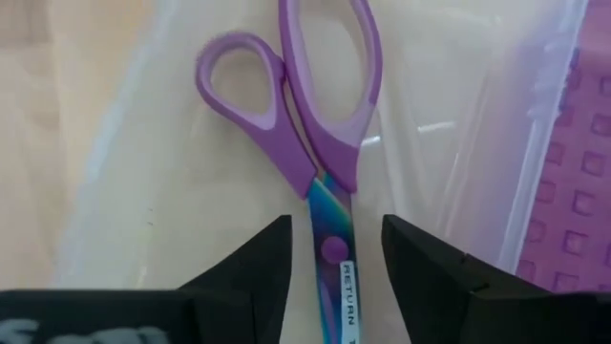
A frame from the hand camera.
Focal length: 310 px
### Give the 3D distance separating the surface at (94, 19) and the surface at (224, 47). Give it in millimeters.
approximately 66 millimetres

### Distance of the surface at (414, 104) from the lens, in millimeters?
approximately 132 millimetres

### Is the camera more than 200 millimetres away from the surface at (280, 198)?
no

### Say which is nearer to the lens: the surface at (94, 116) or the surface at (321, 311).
the surface at (321, 311)

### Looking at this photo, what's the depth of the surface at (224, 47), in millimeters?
approximately 131 millimetres

